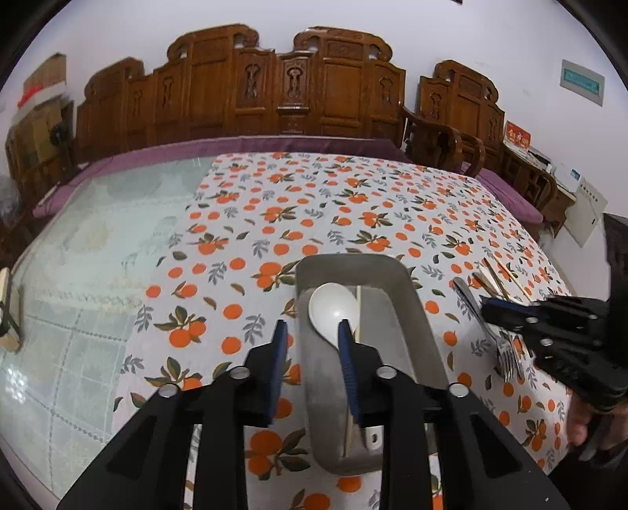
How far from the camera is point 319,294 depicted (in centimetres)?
24.8

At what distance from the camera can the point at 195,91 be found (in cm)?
91.1

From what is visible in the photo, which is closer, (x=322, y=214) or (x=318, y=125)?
(x=322, y=214)

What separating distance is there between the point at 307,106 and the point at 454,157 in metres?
0.763

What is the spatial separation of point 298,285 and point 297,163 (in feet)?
1.330

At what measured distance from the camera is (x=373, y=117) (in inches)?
42.32

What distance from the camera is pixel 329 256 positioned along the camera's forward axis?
25.6cm

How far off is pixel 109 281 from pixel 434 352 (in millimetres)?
426

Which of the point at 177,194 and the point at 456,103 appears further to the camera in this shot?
the point at 456,103

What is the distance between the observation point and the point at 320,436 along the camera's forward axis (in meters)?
0.169

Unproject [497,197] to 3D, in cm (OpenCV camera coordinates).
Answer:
(82.5, -31.2, 81.8)

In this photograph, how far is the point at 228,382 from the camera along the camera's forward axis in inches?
2.82

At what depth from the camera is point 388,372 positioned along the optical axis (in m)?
0.076

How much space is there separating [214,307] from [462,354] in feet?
0.978

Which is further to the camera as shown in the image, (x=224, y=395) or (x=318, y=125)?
(x=318, y=125)

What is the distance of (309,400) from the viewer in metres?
0.195

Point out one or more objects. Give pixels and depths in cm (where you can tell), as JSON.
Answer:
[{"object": "grey tray", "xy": [416, 310], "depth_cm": 22.7}, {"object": "tablecloth", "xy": [334, 204], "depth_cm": 42.7}, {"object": "metal fork", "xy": [504, 351], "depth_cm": 21.5}, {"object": "glass table", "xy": [98, 251]}, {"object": "white spoon", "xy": [334, 308], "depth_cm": 24.2}, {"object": "wooden chopstick", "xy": [358, 310], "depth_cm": 24.7}]

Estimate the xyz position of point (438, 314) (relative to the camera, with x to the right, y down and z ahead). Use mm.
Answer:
(160, 60, 276)
